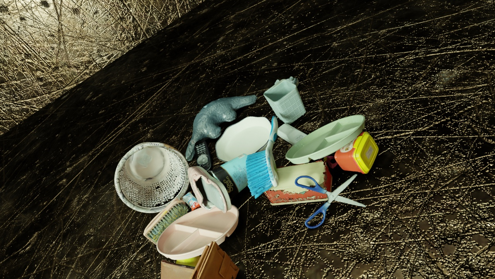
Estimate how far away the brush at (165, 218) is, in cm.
104.7
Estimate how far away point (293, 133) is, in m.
1.088
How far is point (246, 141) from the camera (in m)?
1.143
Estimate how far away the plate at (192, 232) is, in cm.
93.3
